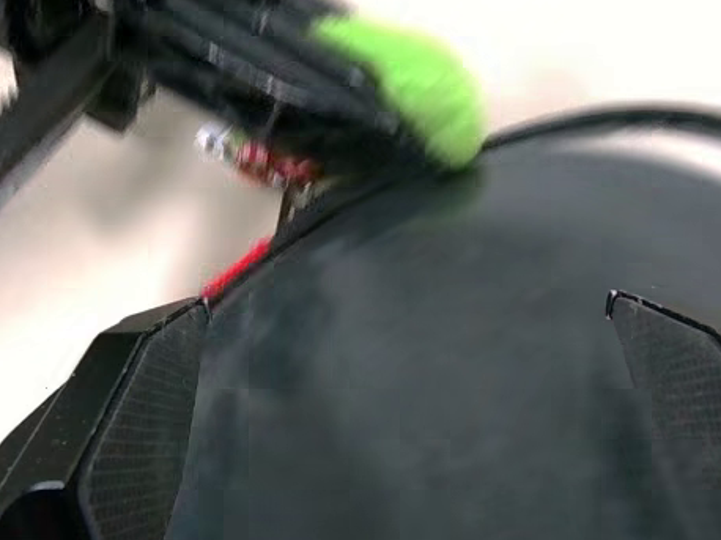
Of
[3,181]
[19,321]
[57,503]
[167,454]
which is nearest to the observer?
[57,503]

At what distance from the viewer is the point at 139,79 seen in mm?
142

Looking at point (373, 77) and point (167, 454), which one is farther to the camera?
point (373, 77)

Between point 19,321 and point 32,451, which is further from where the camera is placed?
point 19,321

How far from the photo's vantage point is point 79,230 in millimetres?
190

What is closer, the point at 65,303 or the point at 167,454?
the point at 167,454

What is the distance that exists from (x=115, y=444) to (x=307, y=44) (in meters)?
0.093

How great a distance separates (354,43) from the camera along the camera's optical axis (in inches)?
5.32

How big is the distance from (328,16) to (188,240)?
0.081 meters

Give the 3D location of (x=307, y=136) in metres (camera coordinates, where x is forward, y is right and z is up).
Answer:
(0.136, -0.012, 0.030)

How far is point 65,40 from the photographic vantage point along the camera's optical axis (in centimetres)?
13.4

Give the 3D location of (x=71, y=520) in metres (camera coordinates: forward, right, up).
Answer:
(0.059, -0.028, -0.025)

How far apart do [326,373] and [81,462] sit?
64 millimetres

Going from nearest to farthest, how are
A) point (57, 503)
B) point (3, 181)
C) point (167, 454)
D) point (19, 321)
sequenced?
point (57, 503) < point (167, 454) < point (3, 181) < point (19, 321)

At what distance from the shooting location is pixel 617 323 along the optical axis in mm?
103

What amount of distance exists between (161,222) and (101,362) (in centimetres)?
12.4

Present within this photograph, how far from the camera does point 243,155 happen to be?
0.520ft

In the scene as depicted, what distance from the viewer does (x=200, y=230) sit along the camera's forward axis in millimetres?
188

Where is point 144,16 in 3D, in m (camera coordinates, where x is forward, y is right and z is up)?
(0.127, -0.046, 0.054)

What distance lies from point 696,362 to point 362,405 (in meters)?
0.058

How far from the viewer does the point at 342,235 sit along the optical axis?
141 millimetres

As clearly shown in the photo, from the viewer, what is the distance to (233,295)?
14.5 centimetres

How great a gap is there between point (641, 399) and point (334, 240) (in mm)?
72
